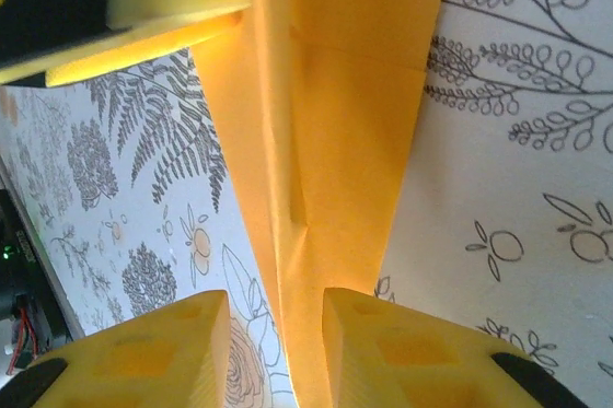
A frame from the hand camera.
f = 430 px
how far to the paper plane located at [345, 103] from the fingertips Distance is 4.9 cm.
